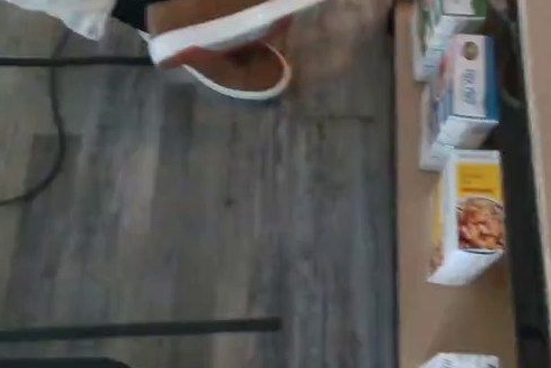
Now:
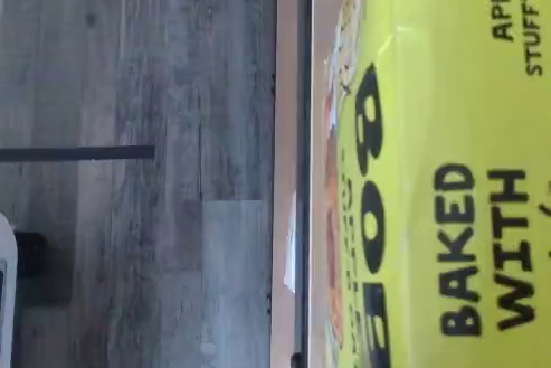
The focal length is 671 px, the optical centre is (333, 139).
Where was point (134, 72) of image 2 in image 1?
[265, 248]
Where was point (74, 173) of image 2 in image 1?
[209, 345]
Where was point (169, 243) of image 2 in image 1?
out of view
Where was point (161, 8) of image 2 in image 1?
[290, 190]
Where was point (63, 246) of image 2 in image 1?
out of view
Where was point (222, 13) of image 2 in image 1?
[344, 194]
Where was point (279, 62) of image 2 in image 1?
[401, 238]
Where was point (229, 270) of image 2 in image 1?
out of view
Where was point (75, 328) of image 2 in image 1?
out of view
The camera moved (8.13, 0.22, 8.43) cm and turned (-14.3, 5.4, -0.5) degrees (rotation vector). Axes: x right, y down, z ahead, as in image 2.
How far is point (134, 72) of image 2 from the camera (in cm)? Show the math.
Match in image 1: (265, 248)
Lens distortion: small
Without the rotation = (265, 248) rotated by (14.3, -5.4, 0.5) degrees = (201, 79)
Shift in x = 201 − 134 = 67 px
Pixels from centre = 201 − 333 = -132 px
Depth = (focal length × move right − pixels from centre × move ahead) / shift = (671 × 8.13 − (-132) × 8.43) / 67 = (5455.23 − (-1112.76)) / 67 = 6567.99 / 67 = 98.0 cm
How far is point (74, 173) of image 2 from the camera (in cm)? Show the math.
Match in image 1: (209, 345)
Lens distortion: small
Without the rotation = (209, 345) rotated by (14.3, -5.4, 0.5) degrees = (148, 172)
Shift in x = 148 − 74 = 74 px
Pixels from centre = 148 − 333 = -185 px
Depth = (focal length × move right − pixels from centre × move ahead) / shift = (671 × 8.13 − (-185) × 8.43) / 74 = (5455.23 − (-1559.55)) / 74 = 7014.78 / 74 = 94.8 cm
